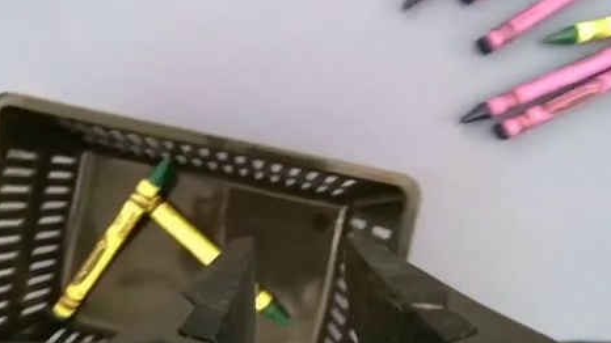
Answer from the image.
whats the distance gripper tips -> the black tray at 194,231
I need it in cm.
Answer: 9.6
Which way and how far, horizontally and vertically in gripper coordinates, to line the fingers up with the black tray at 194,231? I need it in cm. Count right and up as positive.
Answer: [-3.9, -3.1]
